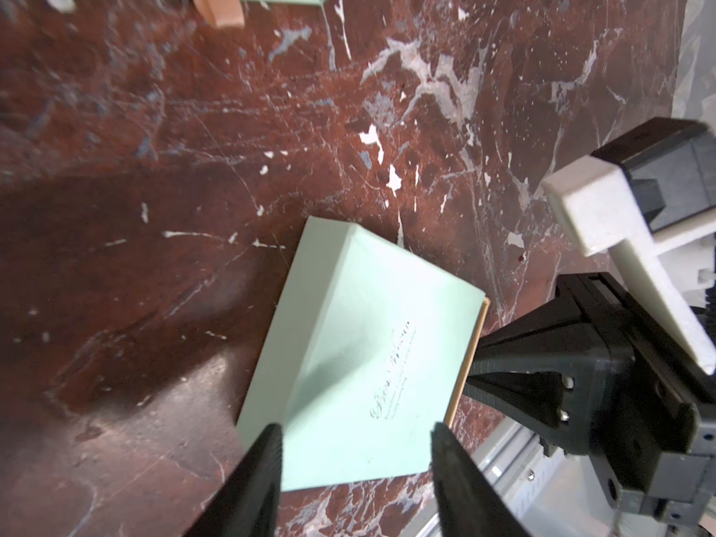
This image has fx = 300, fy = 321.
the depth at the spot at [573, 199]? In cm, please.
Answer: Somewhere near 11.6 centimeters.
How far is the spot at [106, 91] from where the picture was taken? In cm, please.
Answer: Its depth is about 8.9 centimeters.
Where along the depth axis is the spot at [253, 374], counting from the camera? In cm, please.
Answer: The camera is 13.0 centimeters from the spot at [253, 374].
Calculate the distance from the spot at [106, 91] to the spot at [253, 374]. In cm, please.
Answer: Best guess: 10.4 centimeters.
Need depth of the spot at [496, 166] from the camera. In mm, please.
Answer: Looks like 207 millimeters.
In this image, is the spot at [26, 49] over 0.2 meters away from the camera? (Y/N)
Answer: N
